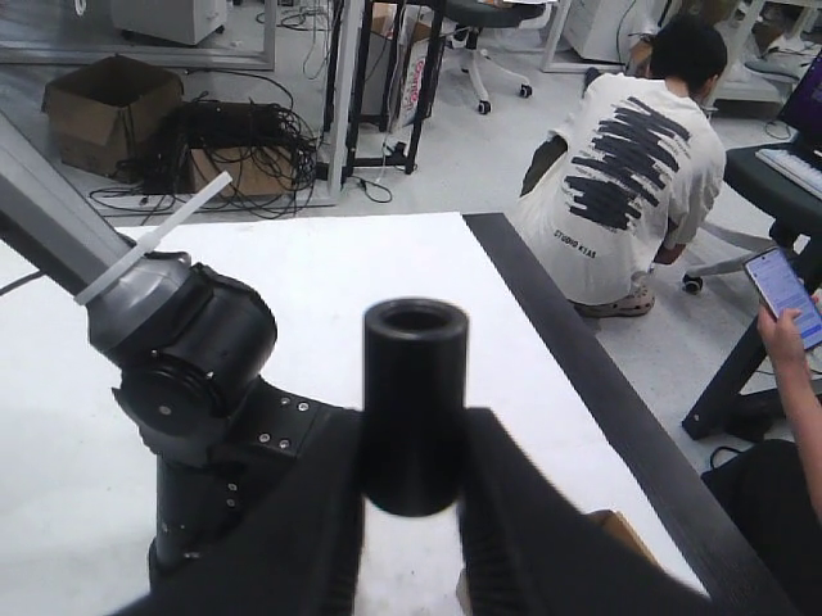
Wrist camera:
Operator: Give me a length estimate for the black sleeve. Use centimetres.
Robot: 3.7
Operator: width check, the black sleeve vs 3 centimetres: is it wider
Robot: no
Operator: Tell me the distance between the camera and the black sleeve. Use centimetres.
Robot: 10.1
